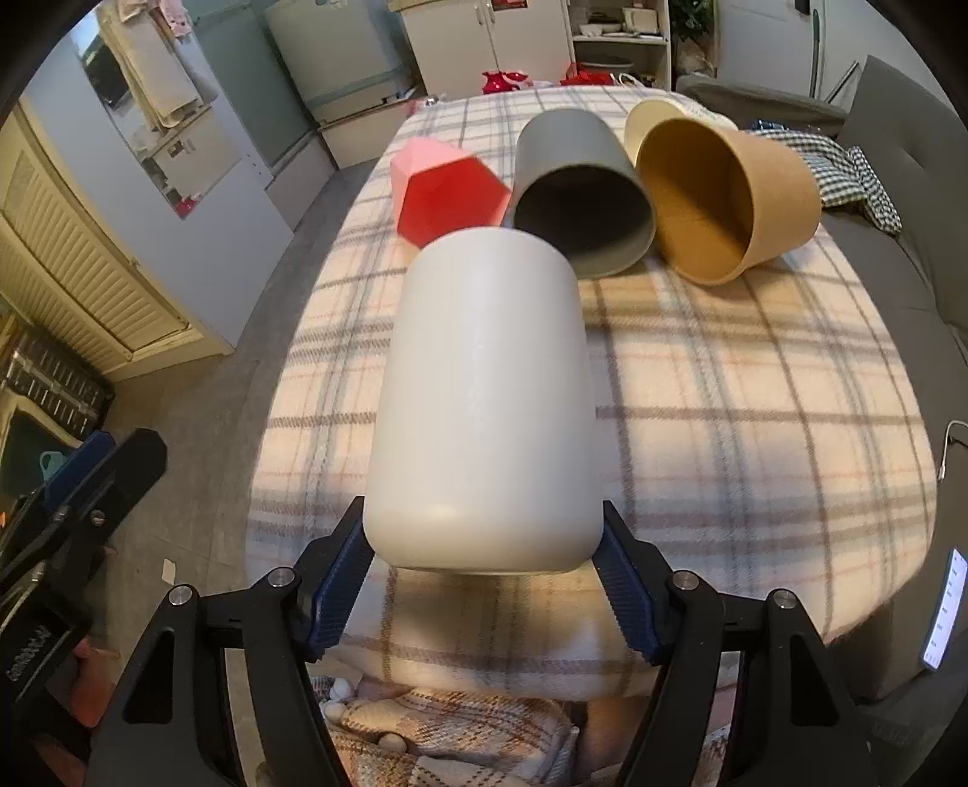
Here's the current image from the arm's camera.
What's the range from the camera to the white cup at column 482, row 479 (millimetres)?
82 mm
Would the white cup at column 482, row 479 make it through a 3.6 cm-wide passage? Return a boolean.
false
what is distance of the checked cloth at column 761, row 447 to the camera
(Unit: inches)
5.0 in
